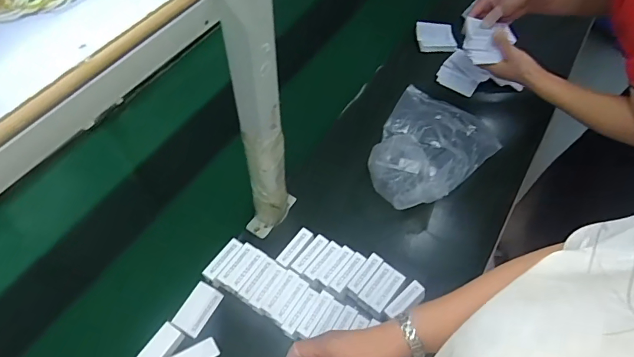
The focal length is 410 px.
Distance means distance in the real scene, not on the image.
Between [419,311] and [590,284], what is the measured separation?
0.686ft

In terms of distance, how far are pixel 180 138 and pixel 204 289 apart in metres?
0.420

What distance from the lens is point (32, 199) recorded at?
91.2 cm

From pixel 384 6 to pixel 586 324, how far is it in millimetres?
1384

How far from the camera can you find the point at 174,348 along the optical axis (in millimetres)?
611

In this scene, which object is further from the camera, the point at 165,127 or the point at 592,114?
the point at 165,127

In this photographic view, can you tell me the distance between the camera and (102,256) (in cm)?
87.6

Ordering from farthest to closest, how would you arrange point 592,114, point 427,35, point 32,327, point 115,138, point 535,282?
point 427,35, point 115,138, point 32,327, point 592,114, point 535,282

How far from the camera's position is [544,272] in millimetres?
301

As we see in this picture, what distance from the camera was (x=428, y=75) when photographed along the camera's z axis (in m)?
1.068

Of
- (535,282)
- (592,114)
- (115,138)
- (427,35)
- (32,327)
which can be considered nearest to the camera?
(535,282)

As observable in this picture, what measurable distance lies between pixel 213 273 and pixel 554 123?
2.976 feet

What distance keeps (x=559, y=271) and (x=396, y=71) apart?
33.44 inches

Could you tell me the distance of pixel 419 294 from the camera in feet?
2.138

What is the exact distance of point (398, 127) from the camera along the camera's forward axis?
2.831 feet

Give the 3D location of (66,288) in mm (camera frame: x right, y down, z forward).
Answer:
(-501, 220, 825)

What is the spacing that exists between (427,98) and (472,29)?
15.6cm

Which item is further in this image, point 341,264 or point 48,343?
point 48,343

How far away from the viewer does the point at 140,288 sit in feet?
2.896

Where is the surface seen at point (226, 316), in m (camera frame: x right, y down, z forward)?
(-0.144, 0.220, 0.654)

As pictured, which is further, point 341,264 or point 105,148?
point 105,148

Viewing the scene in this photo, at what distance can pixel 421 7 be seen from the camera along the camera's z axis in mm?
1461

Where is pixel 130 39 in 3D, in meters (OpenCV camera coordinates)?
(-0.150, -0.111, 0.336)
